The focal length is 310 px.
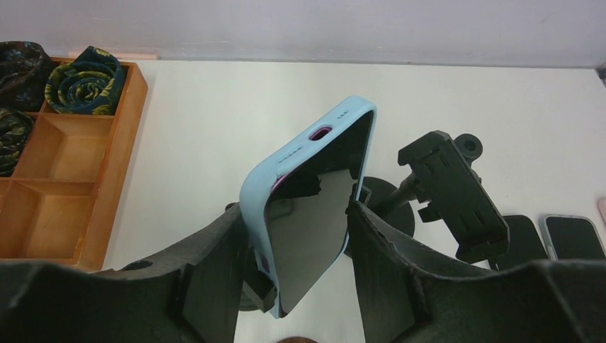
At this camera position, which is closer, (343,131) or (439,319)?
(439,319)

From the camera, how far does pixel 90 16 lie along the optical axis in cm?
42.1

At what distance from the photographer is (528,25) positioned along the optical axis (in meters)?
0.48

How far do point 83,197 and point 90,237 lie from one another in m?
0.08

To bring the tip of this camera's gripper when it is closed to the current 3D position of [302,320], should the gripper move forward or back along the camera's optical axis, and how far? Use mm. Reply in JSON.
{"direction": "forward", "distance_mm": 189}

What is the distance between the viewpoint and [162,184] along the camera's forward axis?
388 mm

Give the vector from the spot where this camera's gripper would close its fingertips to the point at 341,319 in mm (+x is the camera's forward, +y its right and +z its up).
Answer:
(194, 47, -147)

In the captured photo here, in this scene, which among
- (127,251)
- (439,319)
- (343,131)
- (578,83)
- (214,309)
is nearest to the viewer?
(439,319)

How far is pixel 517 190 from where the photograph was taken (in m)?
0.44

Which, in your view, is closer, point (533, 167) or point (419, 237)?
point (419, 237)

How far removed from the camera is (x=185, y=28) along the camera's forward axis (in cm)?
45.1

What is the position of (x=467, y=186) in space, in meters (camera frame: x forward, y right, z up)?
(0.173, 0.093, -0.008)

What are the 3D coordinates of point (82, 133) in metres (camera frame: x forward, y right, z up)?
(0.393, -0.281, 0.049)

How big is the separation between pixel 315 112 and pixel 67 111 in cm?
31.1

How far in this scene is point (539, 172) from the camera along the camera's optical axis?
0.45m

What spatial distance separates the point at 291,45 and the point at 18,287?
0.51 m

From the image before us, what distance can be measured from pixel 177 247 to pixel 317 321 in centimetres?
29.2

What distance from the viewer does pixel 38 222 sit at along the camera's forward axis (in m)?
0.35

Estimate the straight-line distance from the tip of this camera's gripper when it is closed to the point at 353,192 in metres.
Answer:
0.03

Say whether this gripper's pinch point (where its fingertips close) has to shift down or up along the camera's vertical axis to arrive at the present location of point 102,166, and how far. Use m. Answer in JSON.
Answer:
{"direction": "up", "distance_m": 0.023}

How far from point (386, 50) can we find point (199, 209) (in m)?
0.39

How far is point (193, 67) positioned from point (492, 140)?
0.47 meters

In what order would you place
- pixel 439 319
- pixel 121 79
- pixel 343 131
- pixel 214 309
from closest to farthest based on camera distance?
1. pixel 439 319
2. pixel 214 309
3. pixel 343 131
4. pixel 121 79

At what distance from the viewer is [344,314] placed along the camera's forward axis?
1.135ft

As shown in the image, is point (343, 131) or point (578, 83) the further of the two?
point (578, 83)

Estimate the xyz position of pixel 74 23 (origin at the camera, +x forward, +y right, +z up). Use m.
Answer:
(0.430, -0.318, 0.210)

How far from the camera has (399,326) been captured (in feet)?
0.22
